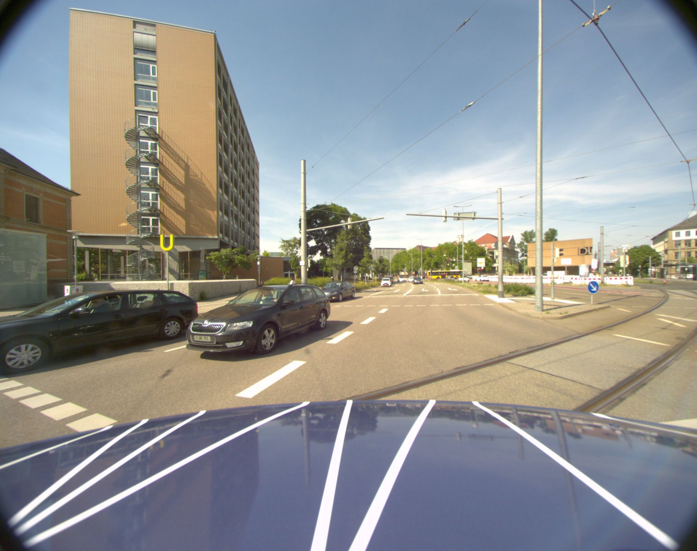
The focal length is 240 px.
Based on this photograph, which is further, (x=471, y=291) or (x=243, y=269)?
(x=243, y=269)

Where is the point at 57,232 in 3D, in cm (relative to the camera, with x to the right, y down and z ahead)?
(-2948, -456, 2466)

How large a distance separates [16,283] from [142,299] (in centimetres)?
1421

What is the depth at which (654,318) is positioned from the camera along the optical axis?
32.3 feet

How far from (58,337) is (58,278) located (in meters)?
31.1

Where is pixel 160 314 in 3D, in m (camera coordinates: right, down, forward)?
(-5.10, 0.98, 6.61)

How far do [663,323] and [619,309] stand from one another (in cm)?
485

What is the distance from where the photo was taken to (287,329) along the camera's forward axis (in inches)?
232

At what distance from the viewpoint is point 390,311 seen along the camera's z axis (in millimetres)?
13578

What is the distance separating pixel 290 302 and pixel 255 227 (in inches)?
2726

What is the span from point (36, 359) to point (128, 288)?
13974mm

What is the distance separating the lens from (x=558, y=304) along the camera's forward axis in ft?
48.9

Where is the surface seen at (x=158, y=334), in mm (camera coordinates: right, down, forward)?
(-5066, 1486, 6479)

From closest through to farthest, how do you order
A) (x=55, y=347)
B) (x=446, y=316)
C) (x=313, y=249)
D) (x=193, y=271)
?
1. (x=55, y=347)
2. (x=446, y=316)
3. (x=193, y=271)
4. (x=313, y=249)

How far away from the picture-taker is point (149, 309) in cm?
702

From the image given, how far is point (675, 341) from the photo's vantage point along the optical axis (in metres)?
6.44

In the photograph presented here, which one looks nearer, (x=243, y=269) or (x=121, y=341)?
(x=121, y=341)

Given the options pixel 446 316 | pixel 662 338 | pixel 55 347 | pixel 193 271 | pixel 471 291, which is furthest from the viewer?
pixel 193 271

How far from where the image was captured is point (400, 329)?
868cm

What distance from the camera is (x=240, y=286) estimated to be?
24666 mm

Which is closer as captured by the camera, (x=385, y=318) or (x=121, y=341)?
(x=121, y=341)

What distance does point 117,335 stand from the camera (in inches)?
223

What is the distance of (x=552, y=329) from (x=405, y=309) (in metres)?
7.11
